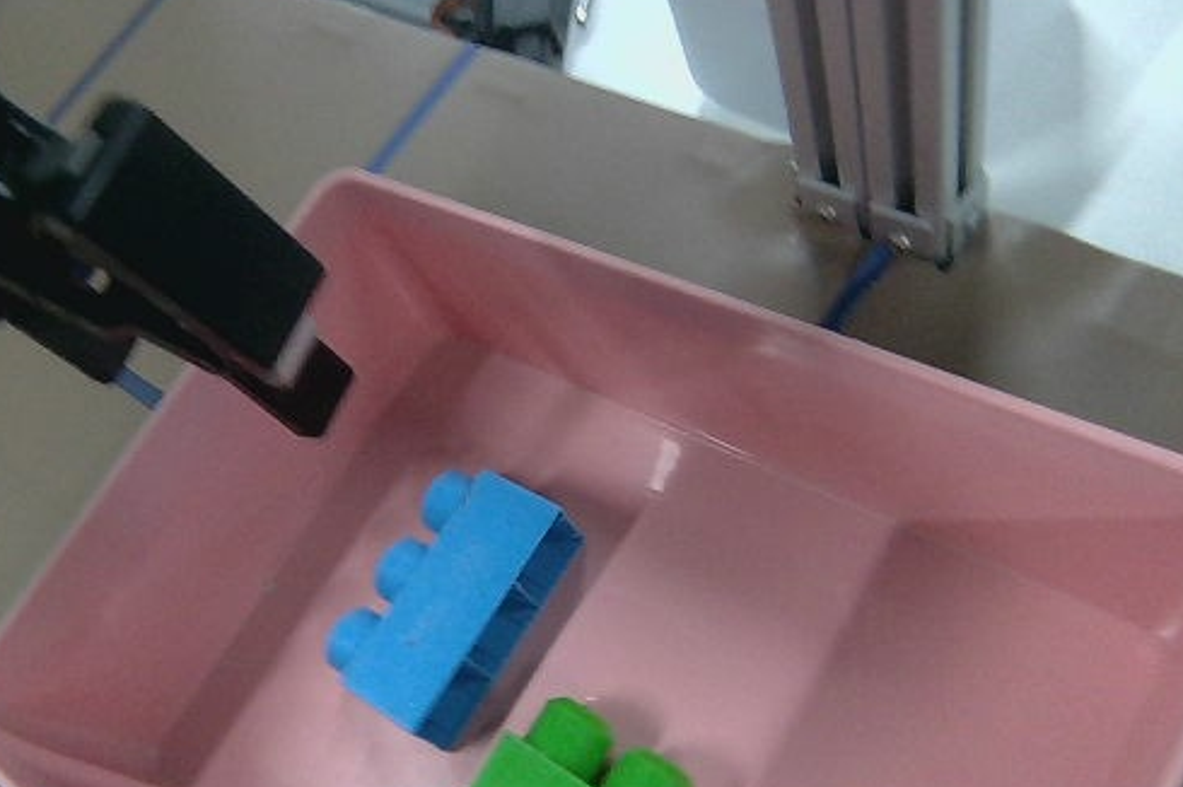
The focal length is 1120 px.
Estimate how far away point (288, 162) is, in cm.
58.1
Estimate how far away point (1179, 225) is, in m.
0.47
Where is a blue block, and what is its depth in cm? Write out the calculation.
Location: (426, 662)
Edges: (381, 710), (520, 487)
Span in the image = sqrt((520 - 381)^2 + (710 - 487)^2) = 263 px
True span ≈ 9.4 cm
Distance = focal length * true span / span in the image = 1120 * 9.4 / 263 = 40.0 cm
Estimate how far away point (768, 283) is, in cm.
44.8
